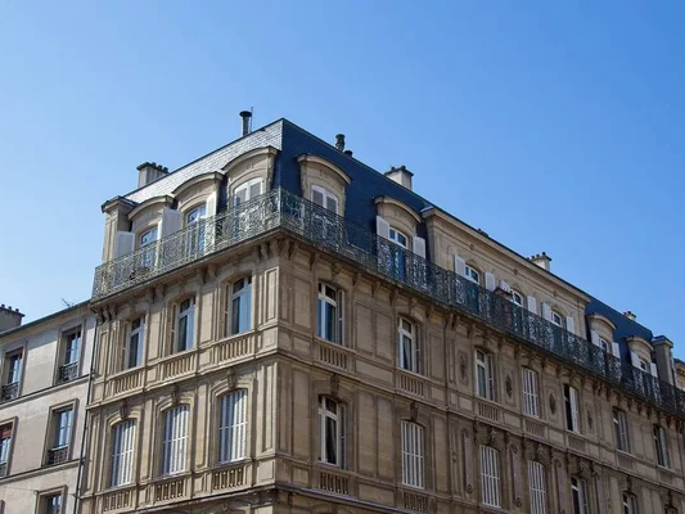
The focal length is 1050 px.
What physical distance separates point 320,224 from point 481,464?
700cm

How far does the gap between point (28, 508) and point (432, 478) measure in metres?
9.74

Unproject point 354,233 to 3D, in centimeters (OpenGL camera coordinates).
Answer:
(26, 53, -2353)

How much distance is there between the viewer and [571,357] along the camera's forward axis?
29.1 meters

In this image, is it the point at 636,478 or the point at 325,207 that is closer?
the point at 325,207

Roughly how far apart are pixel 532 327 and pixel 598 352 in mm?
3693

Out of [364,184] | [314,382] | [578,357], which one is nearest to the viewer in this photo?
[314,382]

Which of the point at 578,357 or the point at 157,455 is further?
the point at 578,357

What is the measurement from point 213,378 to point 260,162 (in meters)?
4.90

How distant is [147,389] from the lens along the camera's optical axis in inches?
897

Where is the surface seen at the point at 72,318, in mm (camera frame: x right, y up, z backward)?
(-6763, -1529, -26331)

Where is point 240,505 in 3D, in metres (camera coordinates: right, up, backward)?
(-1.92, -4.69, -19.84)

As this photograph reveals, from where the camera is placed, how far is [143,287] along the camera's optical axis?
23.8m

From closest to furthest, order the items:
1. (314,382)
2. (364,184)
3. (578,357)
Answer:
(314,382) < (364,184) < (578,357)

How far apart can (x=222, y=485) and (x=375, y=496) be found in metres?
3.24

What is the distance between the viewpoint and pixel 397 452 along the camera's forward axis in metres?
22.5

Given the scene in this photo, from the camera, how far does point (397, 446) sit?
22583 millimetres

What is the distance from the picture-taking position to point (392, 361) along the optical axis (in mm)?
23239

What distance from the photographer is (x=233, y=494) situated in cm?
1991

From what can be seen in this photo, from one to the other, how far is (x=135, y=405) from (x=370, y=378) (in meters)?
5.21

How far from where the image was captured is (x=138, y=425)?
74.6 ft

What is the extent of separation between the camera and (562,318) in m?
30.8
